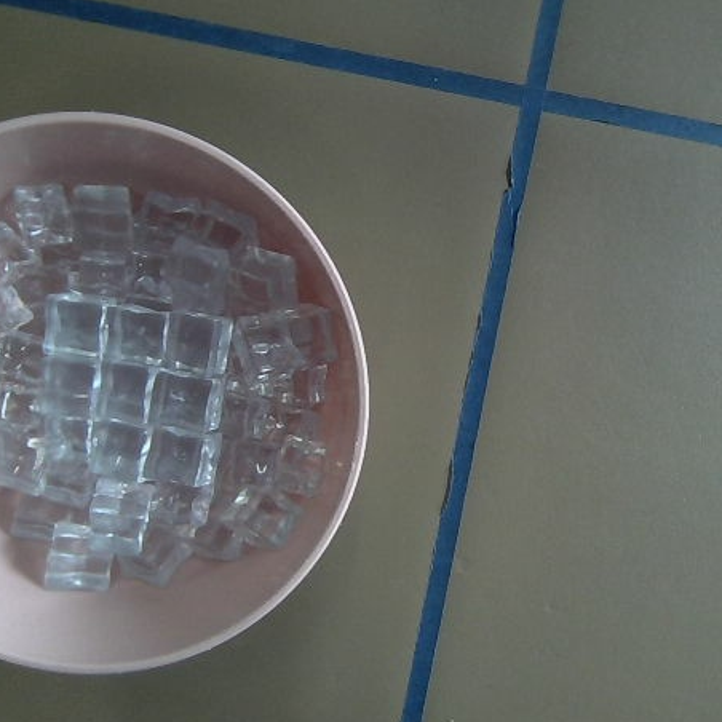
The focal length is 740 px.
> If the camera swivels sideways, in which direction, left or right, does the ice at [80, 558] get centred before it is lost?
Left.
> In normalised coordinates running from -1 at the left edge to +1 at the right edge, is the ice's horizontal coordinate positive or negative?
Negative.
